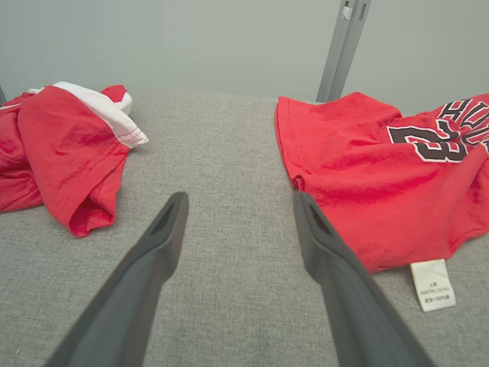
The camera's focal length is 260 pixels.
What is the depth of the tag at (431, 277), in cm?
16.4
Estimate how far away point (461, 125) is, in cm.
30.8
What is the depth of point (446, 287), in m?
0.17
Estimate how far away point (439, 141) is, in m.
0.29
